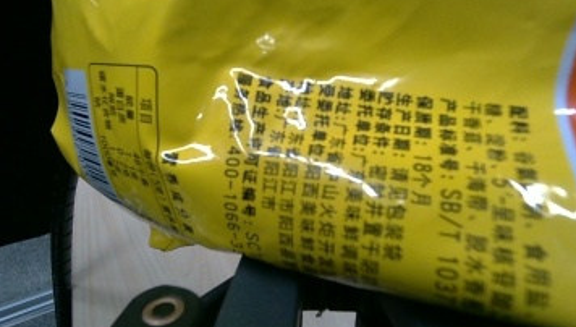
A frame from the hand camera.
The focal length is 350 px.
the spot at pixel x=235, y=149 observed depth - 6.1 centimetres.
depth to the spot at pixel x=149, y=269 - 24.4 centimetres.
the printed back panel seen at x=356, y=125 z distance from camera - 6.0 centimetres.
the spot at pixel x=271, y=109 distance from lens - 6.2 centimetres.
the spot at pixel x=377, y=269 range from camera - 5.6 centimetres.
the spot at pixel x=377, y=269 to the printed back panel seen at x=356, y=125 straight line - 2.3 centimetres.
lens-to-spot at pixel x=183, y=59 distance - 6.5 centimetres.
